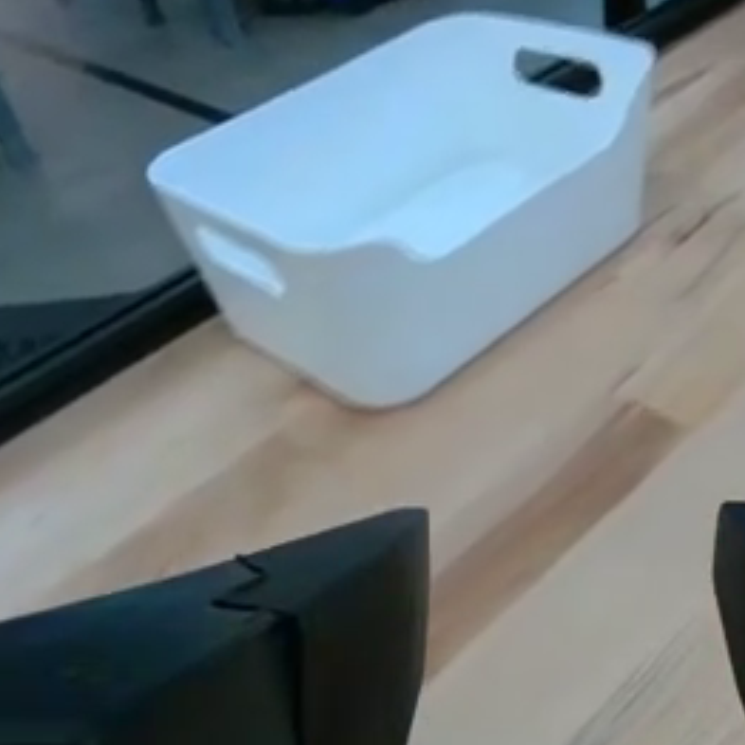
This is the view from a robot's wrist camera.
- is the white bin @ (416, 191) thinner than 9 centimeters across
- no
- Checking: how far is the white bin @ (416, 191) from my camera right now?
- 499 millimeters
